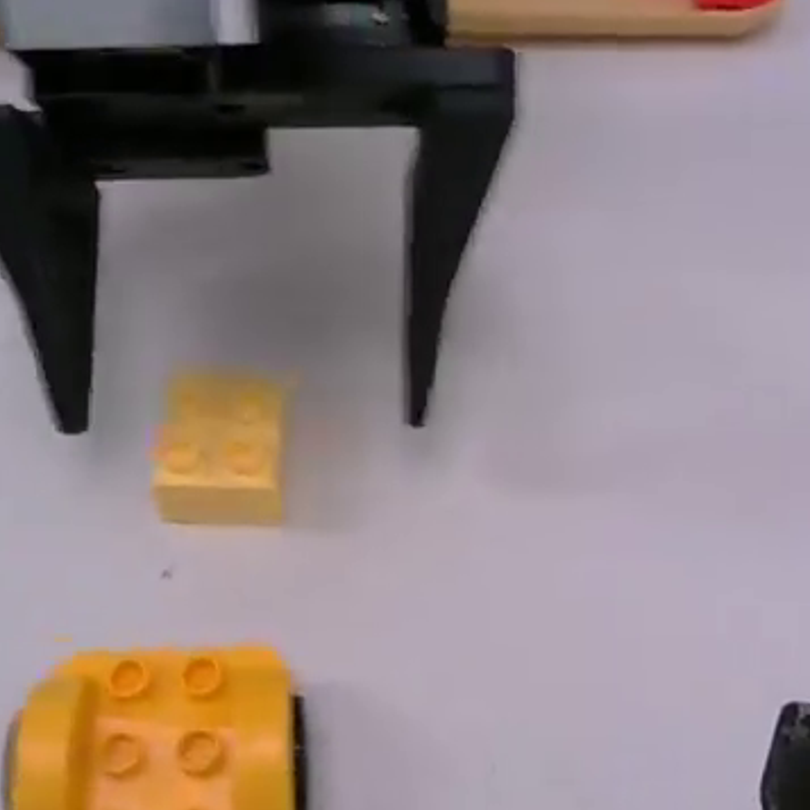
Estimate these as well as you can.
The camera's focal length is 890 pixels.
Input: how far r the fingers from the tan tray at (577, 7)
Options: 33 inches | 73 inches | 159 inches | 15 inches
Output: 15 inches
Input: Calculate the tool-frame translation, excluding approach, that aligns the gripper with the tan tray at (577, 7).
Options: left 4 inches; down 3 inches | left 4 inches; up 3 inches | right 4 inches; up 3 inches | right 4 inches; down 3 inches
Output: right 4 inches; up 3 inches
